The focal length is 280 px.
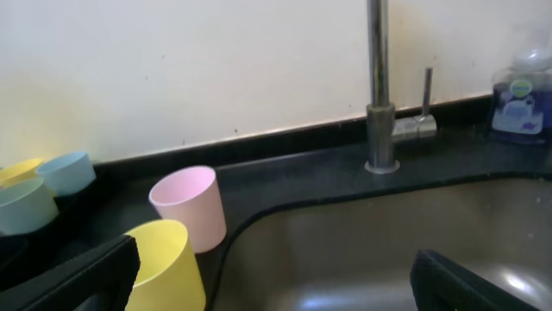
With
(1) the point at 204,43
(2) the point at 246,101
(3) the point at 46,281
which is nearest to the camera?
(3) the point at 46,281

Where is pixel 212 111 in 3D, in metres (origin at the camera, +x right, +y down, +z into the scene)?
(-0.110, -0.082, 0.499)

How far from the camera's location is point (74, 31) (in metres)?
0.451

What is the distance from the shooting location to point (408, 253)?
40.5 centimetres

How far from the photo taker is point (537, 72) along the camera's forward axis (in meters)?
0.366

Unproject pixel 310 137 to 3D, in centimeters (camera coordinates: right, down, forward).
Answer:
(6.3, -3.6, 49.7)

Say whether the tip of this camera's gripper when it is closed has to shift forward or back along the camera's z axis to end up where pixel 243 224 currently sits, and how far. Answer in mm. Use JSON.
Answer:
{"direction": "forward", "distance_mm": 267}

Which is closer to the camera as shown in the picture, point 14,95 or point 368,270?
point 368,270

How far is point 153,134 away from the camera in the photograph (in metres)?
0.521

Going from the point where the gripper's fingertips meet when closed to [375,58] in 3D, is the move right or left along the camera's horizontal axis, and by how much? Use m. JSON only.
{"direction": "right", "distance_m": 0.124}

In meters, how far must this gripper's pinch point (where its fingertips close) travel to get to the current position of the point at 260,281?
0.314

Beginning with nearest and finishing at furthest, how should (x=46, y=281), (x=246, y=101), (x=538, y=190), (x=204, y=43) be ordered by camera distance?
(x=46, y=281) → (x=538, y=190) → (x=204, y=43) → (x=246, y=101)

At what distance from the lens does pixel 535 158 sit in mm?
366

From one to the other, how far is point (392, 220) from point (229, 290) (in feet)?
0.760

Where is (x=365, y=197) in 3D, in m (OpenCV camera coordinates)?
(0.120, 0.052, 0.375)

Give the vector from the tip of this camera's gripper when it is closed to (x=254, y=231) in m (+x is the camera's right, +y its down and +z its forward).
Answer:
(-0.028, 0.061, 0.273)

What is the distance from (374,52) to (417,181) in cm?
17.6

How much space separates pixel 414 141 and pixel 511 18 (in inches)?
9.59

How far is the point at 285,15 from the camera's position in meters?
0.429

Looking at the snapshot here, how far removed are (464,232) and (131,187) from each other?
549 millimetres

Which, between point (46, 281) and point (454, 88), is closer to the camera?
point (46, 281)

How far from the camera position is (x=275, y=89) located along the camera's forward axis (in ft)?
1.569

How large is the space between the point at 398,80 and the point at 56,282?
499mm

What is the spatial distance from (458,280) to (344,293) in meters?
0.382

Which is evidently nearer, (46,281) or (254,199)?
(46,281)

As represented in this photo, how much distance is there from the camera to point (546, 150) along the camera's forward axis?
0.376m

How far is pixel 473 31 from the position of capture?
0.429 metres
